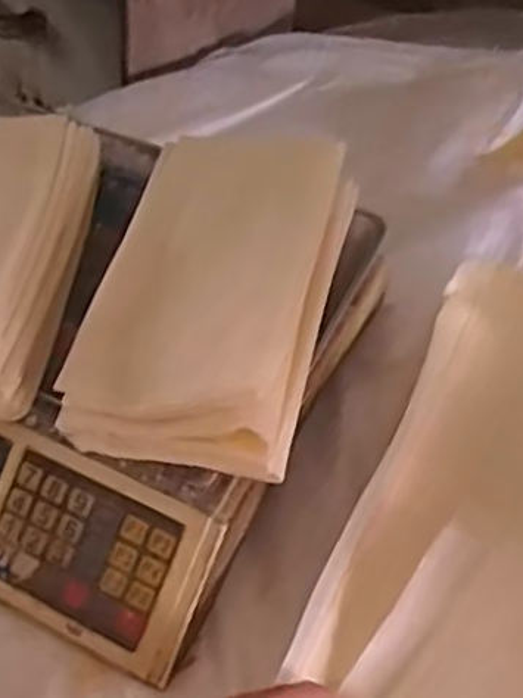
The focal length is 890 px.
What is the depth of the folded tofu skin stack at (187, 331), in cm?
51.2
